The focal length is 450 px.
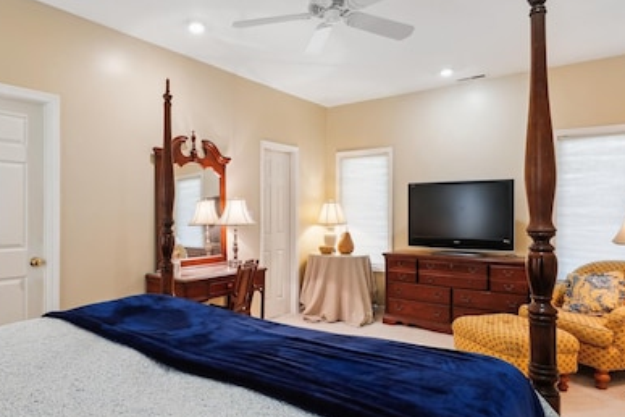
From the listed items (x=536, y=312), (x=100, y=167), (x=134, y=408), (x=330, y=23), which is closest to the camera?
(x=134, y=408)

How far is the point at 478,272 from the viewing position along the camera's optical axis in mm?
4588

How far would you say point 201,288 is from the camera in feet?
12.3

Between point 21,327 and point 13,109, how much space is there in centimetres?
170

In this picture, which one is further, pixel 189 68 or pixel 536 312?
pixel 189 68

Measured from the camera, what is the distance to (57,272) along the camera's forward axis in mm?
3063

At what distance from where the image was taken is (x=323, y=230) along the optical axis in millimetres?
6019

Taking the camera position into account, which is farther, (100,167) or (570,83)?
(570,83)

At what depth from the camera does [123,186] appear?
3.54 metres

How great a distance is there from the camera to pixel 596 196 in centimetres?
445

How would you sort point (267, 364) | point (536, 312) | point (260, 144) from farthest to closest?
point (260, 144) > point (536, 312) > point (267, 364)

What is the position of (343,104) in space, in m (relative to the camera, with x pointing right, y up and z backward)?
(0.38, 1.36, -5.98)

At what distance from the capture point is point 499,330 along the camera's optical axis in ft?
10.8

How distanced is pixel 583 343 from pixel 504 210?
165cm

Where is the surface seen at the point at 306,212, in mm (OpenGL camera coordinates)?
(-99, -55, -5688)

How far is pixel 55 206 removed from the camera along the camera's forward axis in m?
3.07

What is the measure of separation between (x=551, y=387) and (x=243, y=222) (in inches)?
118

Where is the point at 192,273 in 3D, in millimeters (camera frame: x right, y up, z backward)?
(-1052, -573, -3877)

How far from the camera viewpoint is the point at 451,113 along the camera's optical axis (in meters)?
5.22

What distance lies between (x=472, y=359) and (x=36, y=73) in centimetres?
317

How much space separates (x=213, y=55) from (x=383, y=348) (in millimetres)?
3268

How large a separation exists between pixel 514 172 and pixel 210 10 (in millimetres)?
3434

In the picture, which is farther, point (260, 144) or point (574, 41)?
point (260, 144)
